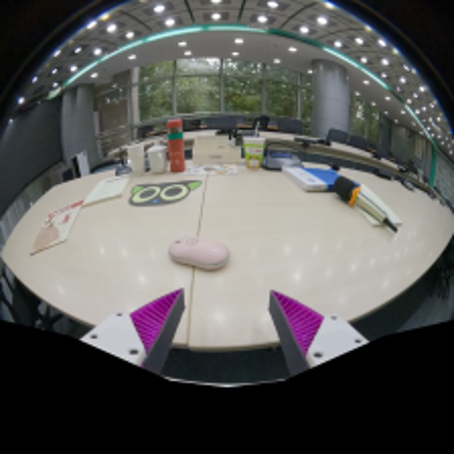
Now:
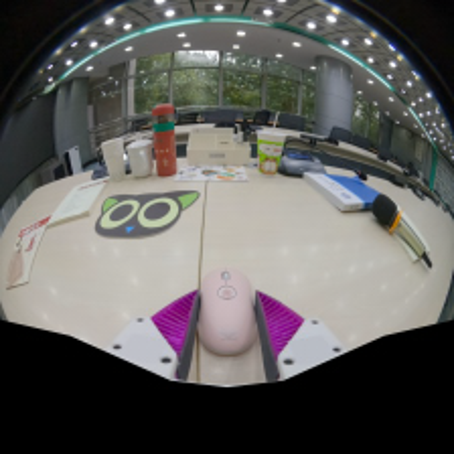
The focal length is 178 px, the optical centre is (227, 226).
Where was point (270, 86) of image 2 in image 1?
[272, 90]
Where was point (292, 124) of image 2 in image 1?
[291, 128]
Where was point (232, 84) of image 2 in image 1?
[234, 89]
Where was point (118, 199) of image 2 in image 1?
[144, 186]
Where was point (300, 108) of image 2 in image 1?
[300, 112]
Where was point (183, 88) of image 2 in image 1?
[186, 94]
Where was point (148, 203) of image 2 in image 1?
[167, 188]
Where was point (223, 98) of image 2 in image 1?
[226, 104]
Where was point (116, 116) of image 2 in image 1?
[122, 123]
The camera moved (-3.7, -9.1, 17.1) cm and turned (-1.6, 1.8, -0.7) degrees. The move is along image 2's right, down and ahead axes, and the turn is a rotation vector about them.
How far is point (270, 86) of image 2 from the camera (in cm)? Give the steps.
In image 1: (272, 90)
Lens distortion: too large to triangulate
Depth ≈ 389.4 cm
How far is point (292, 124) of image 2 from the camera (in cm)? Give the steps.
In image 1: (291, 128)
Lens distortion: too large to triangulate
Depth ≈ 263.7 cm
